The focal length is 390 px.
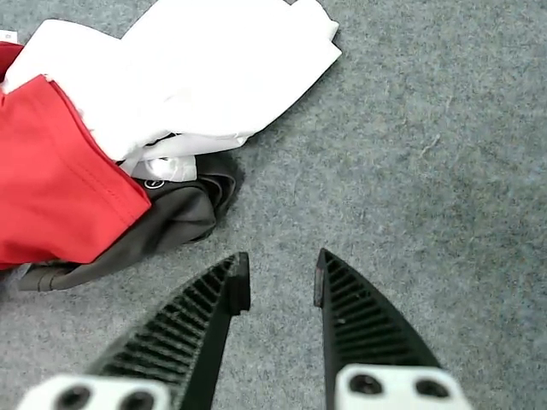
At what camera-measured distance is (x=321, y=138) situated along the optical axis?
27.9 cm

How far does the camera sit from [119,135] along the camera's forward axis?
239mm

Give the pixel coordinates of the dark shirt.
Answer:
[172, 222]

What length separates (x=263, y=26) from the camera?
28.3 centimetres

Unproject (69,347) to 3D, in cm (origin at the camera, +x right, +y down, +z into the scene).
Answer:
(-14.5, 11.0, 29.5)

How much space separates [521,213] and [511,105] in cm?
7.3

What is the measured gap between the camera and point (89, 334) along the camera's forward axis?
293 millimetres

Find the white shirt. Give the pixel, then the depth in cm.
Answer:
(197, 77), 27.1 cm

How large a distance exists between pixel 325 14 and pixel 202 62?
3.79 inches

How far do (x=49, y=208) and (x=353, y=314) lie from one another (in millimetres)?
199

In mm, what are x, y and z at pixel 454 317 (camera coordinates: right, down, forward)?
(124, 75, 253)

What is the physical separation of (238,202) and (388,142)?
0.373 ft

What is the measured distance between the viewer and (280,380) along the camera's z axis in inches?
10.46

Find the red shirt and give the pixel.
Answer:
[51, 189]

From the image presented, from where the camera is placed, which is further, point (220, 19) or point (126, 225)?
point (220, 19)

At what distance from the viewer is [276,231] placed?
10.90 inches

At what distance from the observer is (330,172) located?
0.275 meters

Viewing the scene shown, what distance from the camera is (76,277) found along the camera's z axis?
9.55 inches

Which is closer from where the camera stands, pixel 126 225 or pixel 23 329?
pixel 126 225
